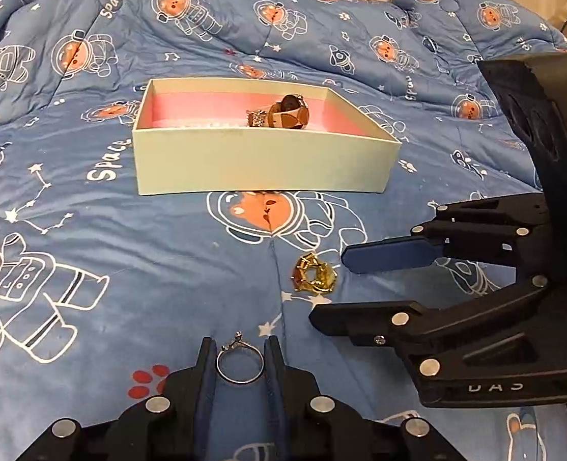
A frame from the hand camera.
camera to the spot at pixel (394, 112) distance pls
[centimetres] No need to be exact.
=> 40 centimeters
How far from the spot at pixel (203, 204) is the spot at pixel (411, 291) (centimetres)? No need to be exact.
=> 14 centimeters
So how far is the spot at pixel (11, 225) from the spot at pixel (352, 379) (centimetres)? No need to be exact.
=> 22 centimeters
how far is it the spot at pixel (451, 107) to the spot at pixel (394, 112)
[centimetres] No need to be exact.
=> 25 centimeters
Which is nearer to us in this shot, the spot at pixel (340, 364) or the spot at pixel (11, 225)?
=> The spot at pixel (340, 364)
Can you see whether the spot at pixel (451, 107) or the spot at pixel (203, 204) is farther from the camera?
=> The spot at pixel (451, 107)
